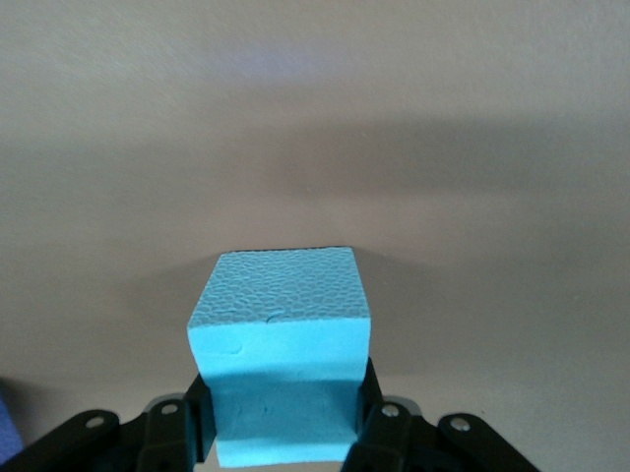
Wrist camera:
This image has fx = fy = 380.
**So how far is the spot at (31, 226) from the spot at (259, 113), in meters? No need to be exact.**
Around 0.11m, point to point.

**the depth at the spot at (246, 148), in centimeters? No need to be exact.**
16cm or so.

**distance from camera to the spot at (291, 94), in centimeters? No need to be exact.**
That's 15cm.

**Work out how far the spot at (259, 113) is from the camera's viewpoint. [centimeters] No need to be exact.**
That's 15cm.

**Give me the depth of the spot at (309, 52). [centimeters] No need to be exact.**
Close to 15cm.

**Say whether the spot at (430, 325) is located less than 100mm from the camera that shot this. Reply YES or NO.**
NO

